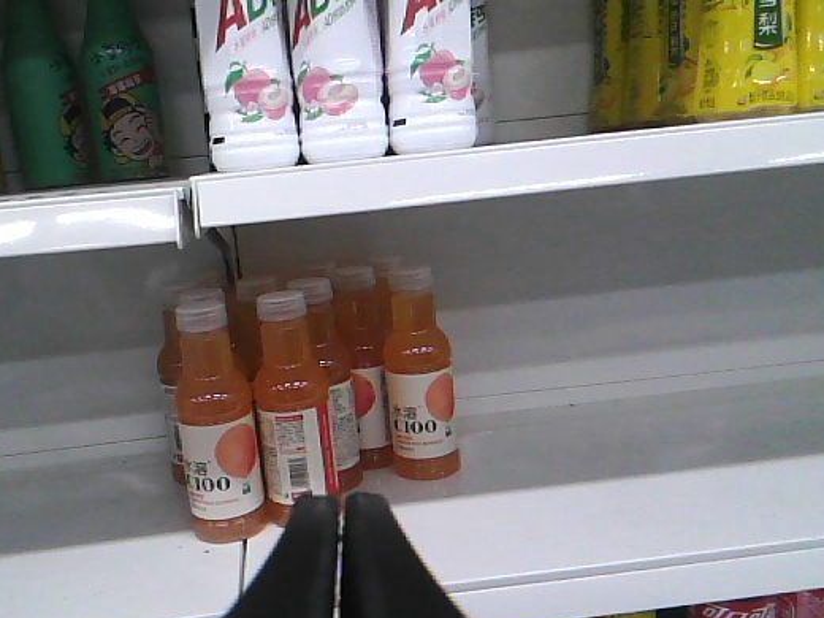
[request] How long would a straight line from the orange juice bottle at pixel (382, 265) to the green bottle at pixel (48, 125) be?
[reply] I get 33.6 centimeters.
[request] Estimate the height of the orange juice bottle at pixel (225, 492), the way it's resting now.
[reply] It stands 19.1 centimeters high.
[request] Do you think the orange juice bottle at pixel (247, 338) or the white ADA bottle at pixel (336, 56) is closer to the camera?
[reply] The closer one is the white ADA bottle.
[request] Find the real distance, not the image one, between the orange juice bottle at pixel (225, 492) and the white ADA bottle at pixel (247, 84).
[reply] Looks like 31.5 centimeters.
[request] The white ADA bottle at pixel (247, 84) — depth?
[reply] Approximately 53.4 centimeters.
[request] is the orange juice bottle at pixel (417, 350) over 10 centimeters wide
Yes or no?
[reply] No.
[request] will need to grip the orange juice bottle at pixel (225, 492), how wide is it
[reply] Around 5.9 centimeters across.
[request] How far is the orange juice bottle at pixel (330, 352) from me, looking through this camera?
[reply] 68.3 centimeters.
